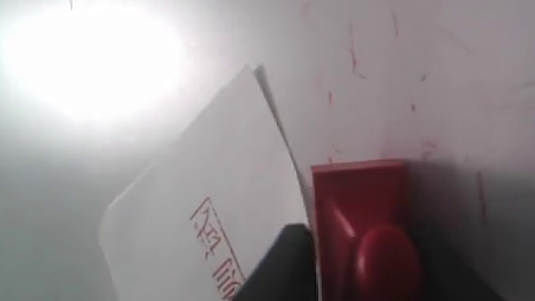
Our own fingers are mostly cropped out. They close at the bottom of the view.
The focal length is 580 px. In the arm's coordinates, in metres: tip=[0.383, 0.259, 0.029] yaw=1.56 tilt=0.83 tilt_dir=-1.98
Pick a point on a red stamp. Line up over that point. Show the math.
Red stamp: at (366, 247)
Where the gripper would land: (354, 289)
Gap right in the picture ≈ 0.015 m
Gap up in the picture ≈ 0.015 m
Picture right, in the arm's axes = (cos(yaw), sin(yaw)) = (cos(1.56), sin(1.56)) = (0.011, 1.000)
Picture up, in the arm's axes = (-sin(yaw), cos(yaw)) = (-1.000, 0.011)
Move = gap right × picture right + gap up × picture up = 0.015 × (0.011, 1.000) + 0.015 × (-1.000, 0.011) = (-0.015, 0.015) m
Target = tip + move = (0.383, 0.259) + (-0.015, 0.015) = (0.368, 0.274) m
Distance to move = √((-0.015)² + 0.015²) = 0.021 m
Lined up to begin with (within 0.02 m)? 0.021 ≥ 0.02, so no
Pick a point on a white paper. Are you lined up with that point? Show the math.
White paper: at (195, 211)
Where the gripper would land: (354, 289)
Gap right in the picture ≈ -0.090 m
Gap up in the picture ≈ -0.001 m
Picture right, in the arm's axes = (cos(yaw), sin(yaw)) = (cos(1.56), sin(1.56)) = (0.011, 1.000)
Picture up, in the arm's axes = (-sin(yaw), cos(yaw)) = (-1.000, 0.011)
Move = gap right × picture right + gap up × picture up = -0.090 × (0.011, 1.000) + (-0.001) × (-1.000, 0.011) = (0.000, -0.090) m
Target = tip + move = (0.383, 0.259) + (0.000, -0.090) = (0.383, 0.169) m
Distance to move = √(0.000² + (-0.090)²) = 0.090 m
Lined up (within 0.02 m)? 0.090 ≥ 0.02, so no
